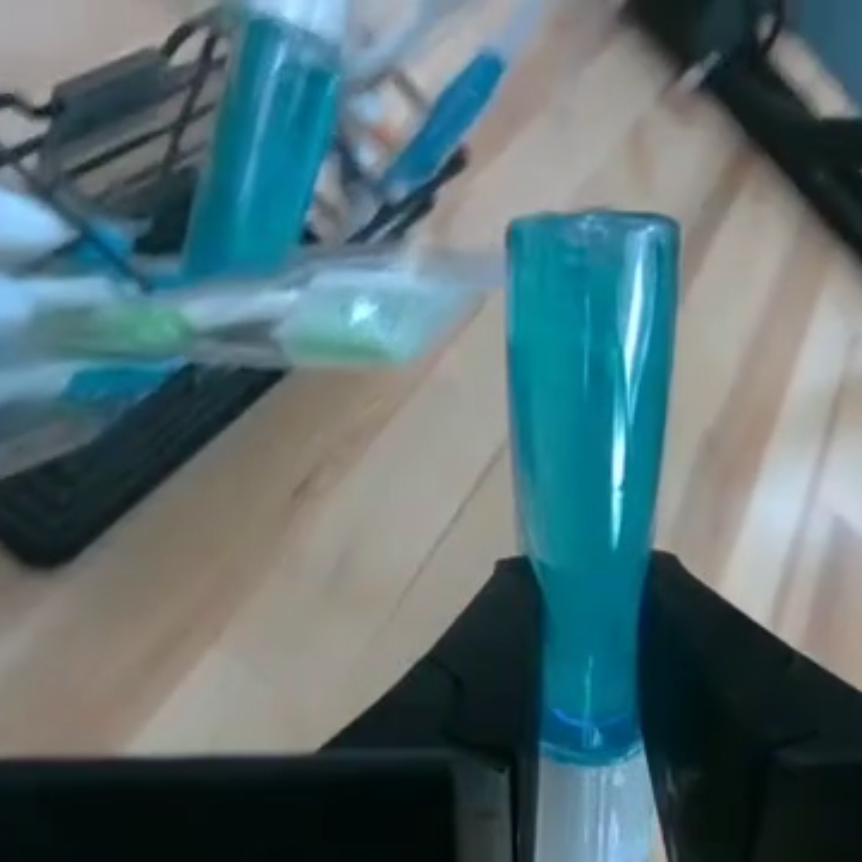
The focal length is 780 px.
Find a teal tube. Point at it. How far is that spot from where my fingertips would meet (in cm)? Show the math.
Where the fingertips would meet: pixel (589, 574), depth: about 11.0 cm
Teal tube: pixel (590, 259), depth: about 8.6 cm
Ahead = object depth - fingertip depth = 8.6 - 11.0 = -2.4 cm
Right of the fingertips: about -0.2 cm
Down from the fingertips: about -3.9 cm
Distance = sqrt(ahead^2 + right^2 + down^2) = sqrt((-2.4)^2 + (-0.2)^2 + (-3.9)^2) = 4.6 cm
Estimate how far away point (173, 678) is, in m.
0.237
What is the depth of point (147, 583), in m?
0.243
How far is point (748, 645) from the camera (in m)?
0.076
